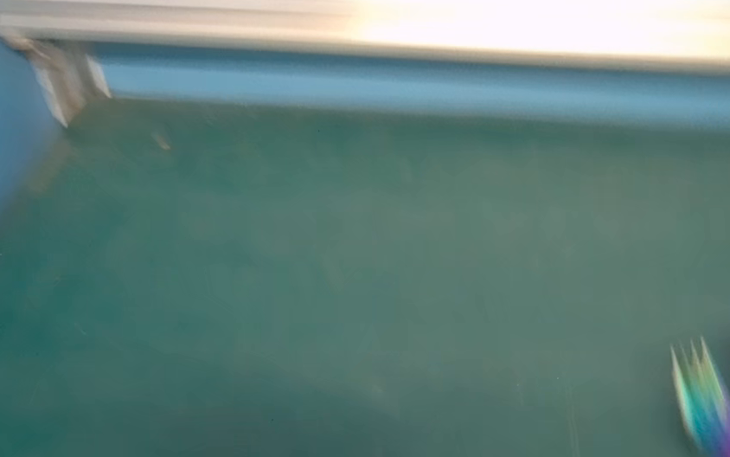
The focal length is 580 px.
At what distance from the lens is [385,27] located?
0.347m

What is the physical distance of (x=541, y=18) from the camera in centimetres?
33.7

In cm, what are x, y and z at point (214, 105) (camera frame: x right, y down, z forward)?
(-10.8, -8.3, 40.6)

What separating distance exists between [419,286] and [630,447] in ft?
0.376

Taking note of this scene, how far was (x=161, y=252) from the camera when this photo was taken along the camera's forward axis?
326 mm

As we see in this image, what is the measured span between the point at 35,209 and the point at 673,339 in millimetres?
358

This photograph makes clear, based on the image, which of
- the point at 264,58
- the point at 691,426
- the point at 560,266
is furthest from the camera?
the point at 264,58

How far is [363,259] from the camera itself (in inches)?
12.60

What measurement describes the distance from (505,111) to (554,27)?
6.9cm

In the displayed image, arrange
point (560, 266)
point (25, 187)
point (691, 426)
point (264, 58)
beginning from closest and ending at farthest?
point (691, 426) → point (560, 266) → point (25, 187) → point (264, 58)

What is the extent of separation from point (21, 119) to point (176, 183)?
0.158m

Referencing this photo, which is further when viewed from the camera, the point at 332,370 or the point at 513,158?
the point at 513,158

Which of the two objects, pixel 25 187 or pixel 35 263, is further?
pixel 25 187

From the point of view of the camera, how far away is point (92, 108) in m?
0.406

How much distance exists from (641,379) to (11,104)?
0.433 metres

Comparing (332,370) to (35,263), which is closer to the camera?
(332,370)

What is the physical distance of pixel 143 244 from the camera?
32.9 cm

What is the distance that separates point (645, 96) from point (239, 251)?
0.279 m

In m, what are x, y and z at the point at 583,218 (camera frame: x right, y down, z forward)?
(0.123, -0.006, 0.337)

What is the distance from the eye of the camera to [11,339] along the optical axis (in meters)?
0.292

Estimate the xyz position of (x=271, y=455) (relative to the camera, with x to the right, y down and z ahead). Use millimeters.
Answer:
(-41, 91, 256)

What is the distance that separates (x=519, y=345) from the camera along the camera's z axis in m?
0.288

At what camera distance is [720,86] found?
1.243ft
